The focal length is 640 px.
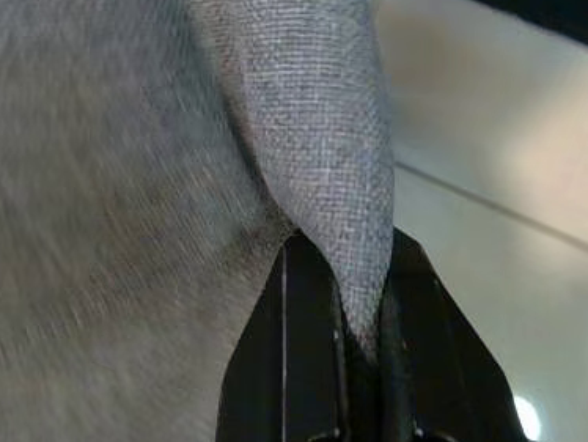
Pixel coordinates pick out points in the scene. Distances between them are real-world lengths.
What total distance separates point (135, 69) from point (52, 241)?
3.0cm

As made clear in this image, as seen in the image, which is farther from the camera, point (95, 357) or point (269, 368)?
point (95, 357)

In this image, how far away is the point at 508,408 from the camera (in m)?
0.072

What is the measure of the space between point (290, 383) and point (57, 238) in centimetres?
4.8

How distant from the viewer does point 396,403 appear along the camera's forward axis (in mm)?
73

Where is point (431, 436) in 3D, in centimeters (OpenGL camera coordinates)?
(1.4, -2.2, -6.8)

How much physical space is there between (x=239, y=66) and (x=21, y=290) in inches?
1.99

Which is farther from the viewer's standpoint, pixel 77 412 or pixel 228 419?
pixel 77 412

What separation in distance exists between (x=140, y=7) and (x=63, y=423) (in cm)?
6.8

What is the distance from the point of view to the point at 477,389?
0.238ft

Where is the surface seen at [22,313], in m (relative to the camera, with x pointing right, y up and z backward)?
(-0.044, -0.015, -0.104)

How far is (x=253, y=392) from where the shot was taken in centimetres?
7.3

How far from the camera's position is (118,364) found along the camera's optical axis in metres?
0.106

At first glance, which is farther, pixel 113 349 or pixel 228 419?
pixel 113 349

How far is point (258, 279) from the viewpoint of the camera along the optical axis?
0.104 meters

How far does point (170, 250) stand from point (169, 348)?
16 millimetres

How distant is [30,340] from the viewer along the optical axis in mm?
105

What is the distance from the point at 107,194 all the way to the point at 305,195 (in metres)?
0.033

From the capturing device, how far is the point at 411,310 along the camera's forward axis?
0.257ft

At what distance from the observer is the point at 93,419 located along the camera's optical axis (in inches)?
4.23

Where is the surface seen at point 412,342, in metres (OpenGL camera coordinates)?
(0.014, -0.014, -0.075)
